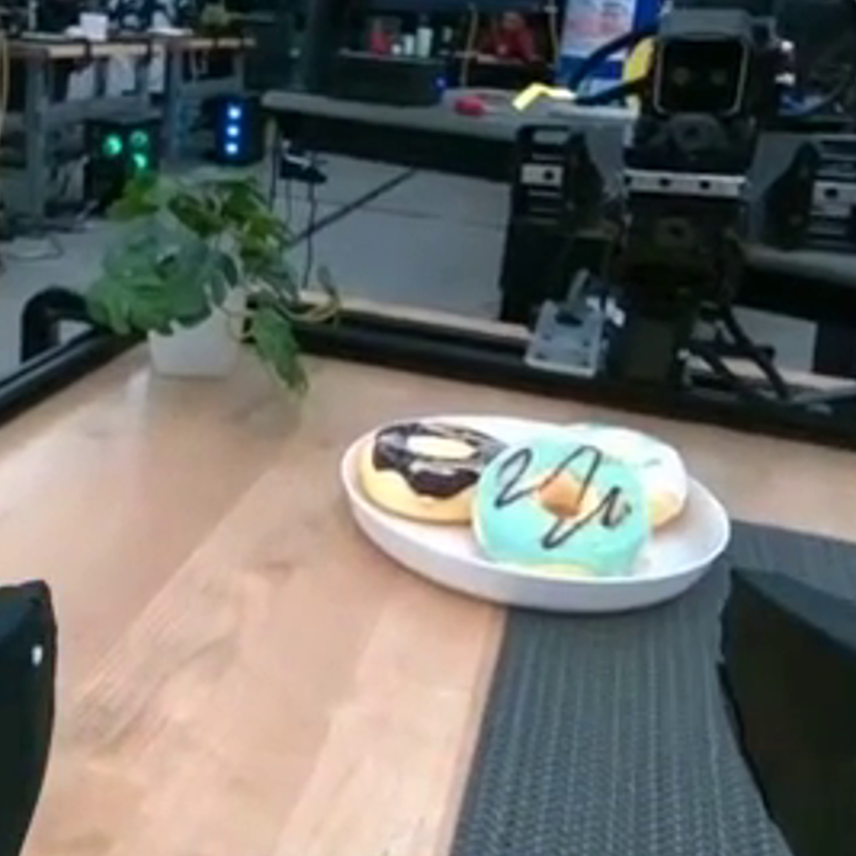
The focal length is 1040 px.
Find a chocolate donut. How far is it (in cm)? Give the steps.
Pixel: (421, 456)
Endpoints: (360, 457), (476, 480)
Size in pixels = sqrt((476 - 360)^2 + (480 - 457)^2) = 118 px
Actual size: about 6.1 cm
Depth = focal length * actual size / size in pixels = 1040 * 6.1 / 118 = 53.8 cm
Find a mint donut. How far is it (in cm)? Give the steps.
Pixel: (565, 524)
Endpoints: (476, 506), (646, 506)
Size in pixels = 646 - 476 = 170 px
Actual size: about 7.8 cm
Depth = focal length * actual size / size in pixels = 1040 * 7.8 / 170 = 47.7 cm
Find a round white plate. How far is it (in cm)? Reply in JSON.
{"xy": [437, 549], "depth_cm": 47.1}
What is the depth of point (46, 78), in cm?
451.1
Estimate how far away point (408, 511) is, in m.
0.51
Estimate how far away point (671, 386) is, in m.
0.72
